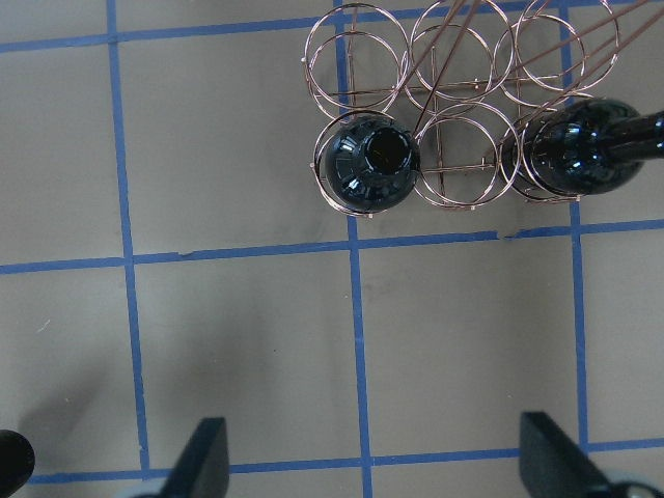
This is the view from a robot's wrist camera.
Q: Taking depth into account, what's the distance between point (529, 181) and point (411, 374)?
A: I'd say 0.241 meters.
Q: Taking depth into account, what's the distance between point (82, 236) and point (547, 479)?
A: I'd say 0.524 meters.
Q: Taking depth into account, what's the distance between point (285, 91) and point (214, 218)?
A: I'd say 0.157 meters.
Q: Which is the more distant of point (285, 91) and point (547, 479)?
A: point (285, 91)
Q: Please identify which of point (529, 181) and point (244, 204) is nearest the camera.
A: The closer one is point (529, 181).
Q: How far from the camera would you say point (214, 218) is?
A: I'd estimate 0.520 meters.
